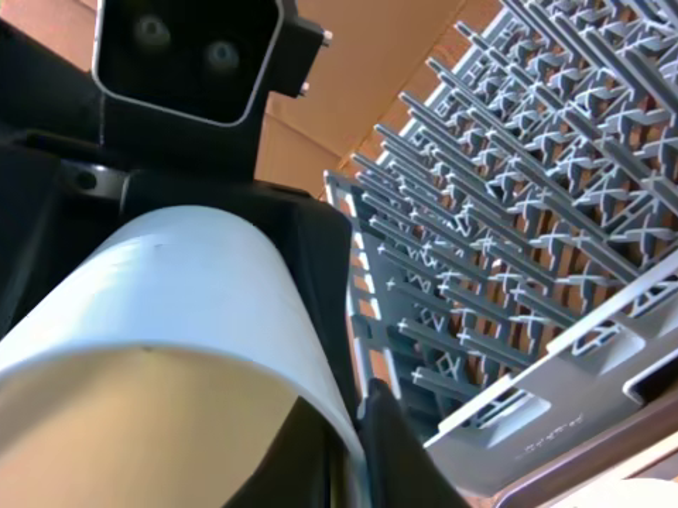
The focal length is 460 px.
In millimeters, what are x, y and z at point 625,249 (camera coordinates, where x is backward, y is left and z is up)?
(-353, -222, 4)

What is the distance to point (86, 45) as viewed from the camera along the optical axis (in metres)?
0.747

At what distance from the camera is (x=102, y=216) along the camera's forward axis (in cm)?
14.0

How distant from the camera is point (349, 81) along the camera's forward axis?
2.607 ft

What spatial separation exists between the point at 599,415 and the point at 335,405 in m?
0.302

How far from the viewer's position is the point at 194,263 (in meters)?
0.097

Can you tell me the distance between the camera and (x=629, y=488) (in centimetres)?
24.7

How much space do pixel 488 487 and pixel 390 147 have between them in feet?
1.333

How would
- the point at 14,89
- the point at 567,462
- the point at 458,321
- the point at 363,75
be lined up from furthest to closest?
the point at 363,75, the point at 458,321, the point at 567,462, the point at 14,89

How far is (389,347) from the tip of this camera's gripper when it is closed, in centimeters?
36.5

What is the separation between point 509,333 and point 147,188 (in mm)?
357

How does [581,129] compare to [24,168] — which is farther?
[581,129]

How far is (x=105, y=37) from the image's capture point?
0.403 feet

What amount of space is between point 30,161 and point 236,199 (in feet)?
0.178

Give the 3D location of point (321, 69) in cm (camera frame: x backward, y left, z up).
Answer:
(-78.7, 3.0, 31.7)

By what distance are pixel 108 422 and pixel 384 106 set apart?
0.773 m

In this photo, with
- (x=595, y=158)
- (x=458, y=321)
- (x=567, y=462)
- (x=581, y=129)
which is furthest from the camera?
(x=458, y=321)

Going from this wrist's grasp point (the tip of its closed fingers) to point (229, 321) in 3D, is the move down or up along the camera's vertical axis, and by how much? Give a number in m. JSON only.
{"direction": "up", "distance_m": 0.022}

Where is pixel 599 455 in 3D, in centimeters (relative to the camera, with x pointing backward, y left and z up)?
(-30.8, -17.6, -13.6)

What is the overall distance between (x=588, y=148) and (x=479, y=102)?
18.3 centimetres

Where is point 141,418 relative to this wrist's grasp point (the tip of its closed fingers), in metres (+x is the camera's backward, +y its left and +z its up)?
(-0.026, 0.052, -0.009)

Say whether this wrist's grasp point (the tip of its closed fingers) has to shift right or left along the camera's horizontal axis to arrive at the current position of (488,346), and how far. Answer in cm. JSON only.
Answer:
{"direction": "right", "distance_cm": 11.3}

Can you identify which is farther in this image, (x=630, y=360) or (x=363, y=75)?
(x=363, y=75)

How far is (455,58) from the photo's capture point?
69.6cm

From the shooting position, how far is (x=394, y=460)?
0.204 ft

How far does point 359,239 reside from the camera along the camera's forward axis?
0.571 m

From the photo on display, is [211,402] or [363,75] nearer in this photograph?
[211,402]
